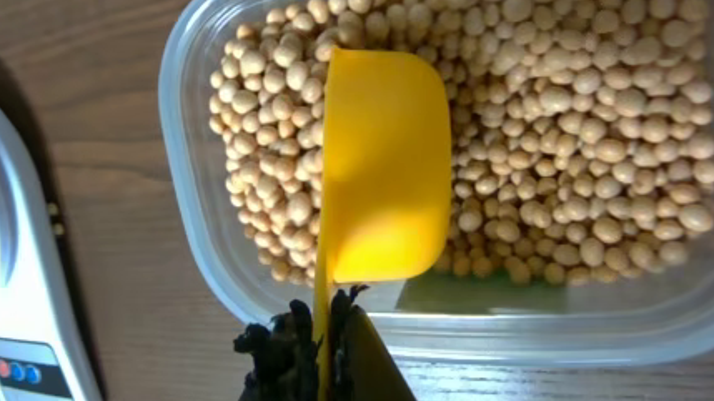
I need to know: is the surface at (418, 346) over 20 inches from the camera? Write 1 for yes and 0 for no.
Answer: 0
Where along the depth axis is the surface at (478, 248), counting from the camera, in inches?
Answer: 6.9 inches
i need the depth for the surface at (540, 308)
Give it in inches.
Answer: 6.1 inches
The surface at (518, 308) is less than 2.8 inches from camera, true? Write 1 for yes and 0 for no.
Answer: 0
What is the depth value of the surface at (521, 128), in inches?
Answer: 6.4 inches
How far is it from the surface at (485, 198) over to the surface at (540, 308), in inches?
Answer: 1.4 inches
